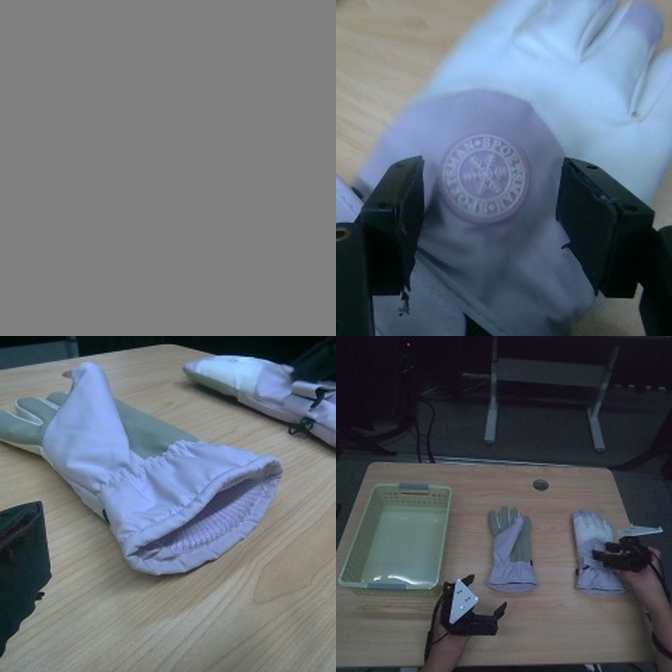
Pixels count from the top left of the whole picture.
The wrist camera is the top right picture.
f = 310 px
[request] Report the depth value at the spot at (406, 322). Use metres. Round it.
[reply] Estimated at 0.08 m.
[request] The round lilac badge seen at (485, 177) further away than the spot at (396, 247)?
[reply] yes
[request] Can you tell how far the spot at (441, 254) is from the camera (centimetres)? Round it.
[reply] Looks like 9 cm.
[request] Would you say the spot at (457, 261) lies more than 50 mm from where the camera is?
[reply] yes
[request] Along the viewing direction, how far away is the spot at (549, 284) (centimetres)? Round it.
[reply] Around 9 cm.
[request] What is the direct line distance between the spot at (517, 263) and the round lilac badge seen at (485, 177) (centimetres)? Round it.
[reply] approx 3 cm
